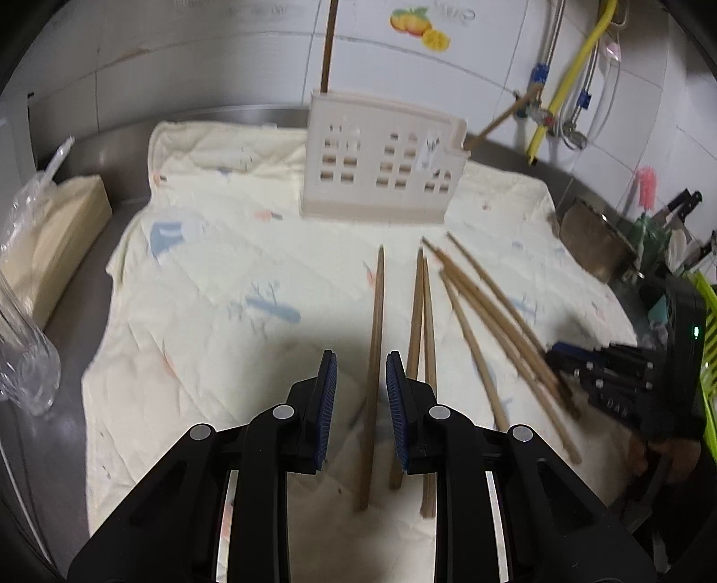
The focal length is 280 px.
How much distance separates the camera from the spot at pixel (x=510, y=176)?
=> 45.1 centimetres
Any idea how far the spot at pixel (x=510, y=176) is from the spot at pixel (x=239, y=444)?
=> 57.0 centimetres
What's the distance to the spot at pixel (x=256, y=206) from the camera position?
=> 30.1 centimetres
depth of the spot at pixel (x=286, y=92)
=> 29.6 centimetres
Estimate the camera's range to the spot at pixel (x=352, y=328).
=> 21.3 centimetres
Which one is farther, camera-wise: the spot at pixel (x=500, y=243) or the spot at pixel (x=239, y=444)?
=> the spot at pixel (x=500, y=243)
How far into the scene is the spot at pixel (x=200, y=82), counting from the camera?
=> 24.2 centimetres
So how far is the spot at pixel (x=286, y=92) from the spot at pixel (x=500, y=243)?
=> 37.0 centimetres
